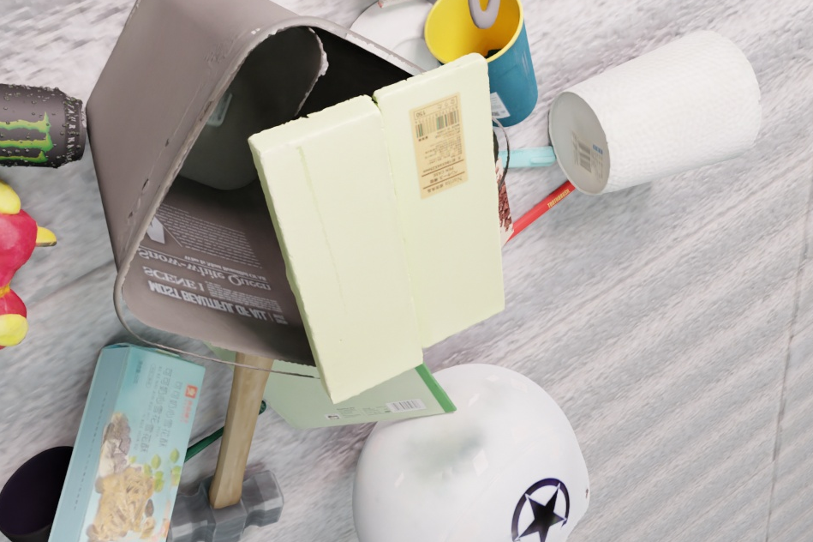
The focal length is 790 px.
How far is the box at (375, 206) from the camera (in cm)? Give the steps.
Edge pixels: (335, 104), (422, 363)
True size ≈ 15.5 cm
Apparent size = √((422 - 335)² + (363 - 104)²) = 273 px
Distance = focal length × true size / apparent size = 790 × 15.5 / 273 = 44.9 cm
